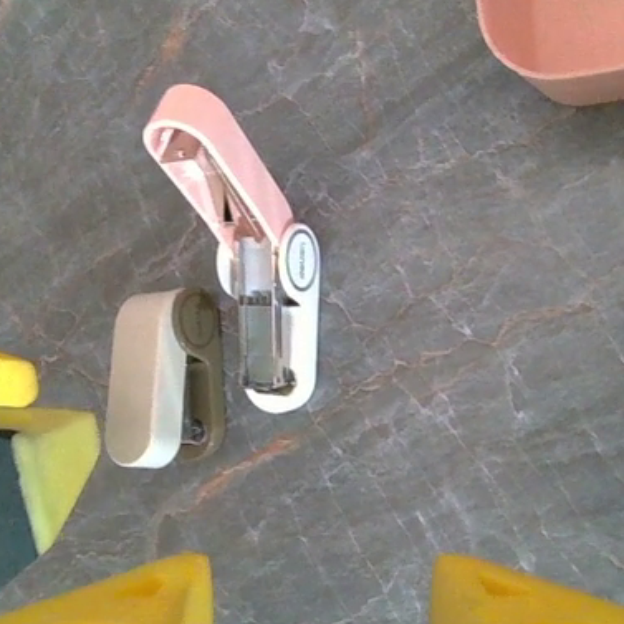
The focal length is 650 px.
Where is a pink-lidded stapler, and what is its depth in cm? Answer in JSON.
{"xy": [192, 136], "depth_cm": 18.1}
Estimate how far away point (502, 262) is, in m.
0.203
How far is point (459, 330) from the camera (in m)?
0.209
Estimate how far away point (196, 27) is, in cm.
25.7
